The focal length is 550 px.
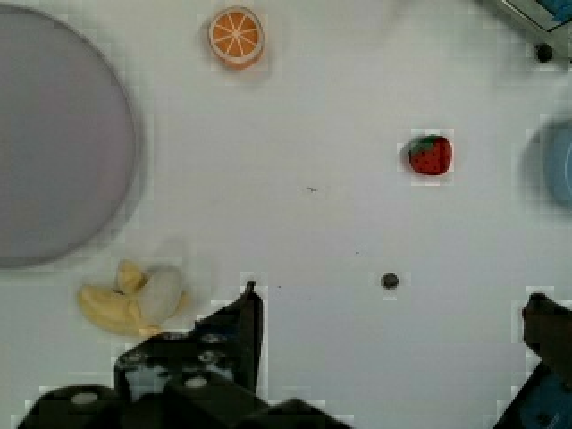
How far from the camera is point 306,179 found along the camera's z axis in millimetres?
526

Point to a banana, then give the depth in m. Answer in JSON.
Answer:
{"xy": [131, 299], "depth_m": 0.495}

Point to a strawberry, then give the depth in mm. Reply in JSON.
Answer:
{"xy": [431, 154], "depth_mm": 508}

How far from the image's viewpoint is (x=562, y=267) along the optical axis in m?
0.525

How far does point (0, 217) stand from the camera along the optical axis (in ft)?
1.583

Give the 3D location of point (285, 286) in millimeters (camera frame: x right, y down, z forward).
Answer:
(-1, 70, 531)

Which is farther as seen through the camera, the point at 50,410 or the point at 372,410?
the point at 372,410

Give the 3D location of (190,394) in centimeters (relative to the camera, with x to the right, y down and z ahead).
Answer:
(-1.7, 3.2, 9.7)

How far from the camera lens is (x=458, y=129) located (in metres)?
0.531

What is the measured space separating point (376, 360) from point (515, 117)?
269 millimetres

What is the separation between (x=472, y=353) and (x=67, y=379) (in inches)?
14.98

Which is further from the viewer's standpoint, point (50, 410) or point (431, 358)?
point (431, 358)

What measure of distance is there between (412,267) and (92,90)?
13.16 inches

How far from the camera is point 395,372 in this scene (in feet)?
1.736

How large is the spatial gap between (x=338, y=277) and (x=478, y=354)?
5.89 inches

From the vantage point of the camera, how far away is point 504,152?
0.532 m

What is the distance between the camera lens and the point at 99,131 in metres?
0.479

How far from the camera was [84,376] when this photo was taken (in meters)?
0.517

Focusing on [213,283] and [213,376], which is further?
[213,283]
